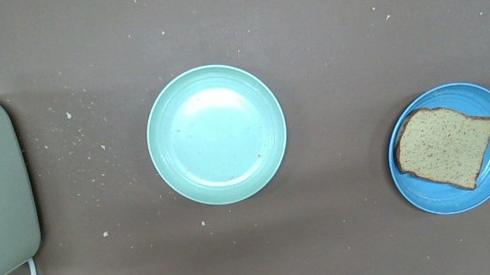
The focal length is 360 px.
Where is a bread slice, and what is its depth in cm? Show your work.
Location: (442, 145)
Edges: (435, 180), (451, 110)
Apparent size = √((451 - 435)² + (180 - 110)²) = 72 px
Actual size ≈ 10.6 cm
Distance = focal length × actual size / apparent size = 360 × 10.6 / 72 = 53.0 cm
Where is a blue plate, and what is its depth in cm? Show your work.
Location: (471, 99)
Edges: (452, 83), (452, 213)
Apparent size = 213 - 83 = 130 px
Actual size ≈ 19.7 cm
Distance = focal length × actual size / apparent size = 360 × 19.7 / 130 = 54.6 cm
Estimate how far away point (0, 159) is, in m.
0.454
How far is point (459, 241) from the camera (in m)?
0.586
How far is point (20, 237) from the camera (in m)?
0.475
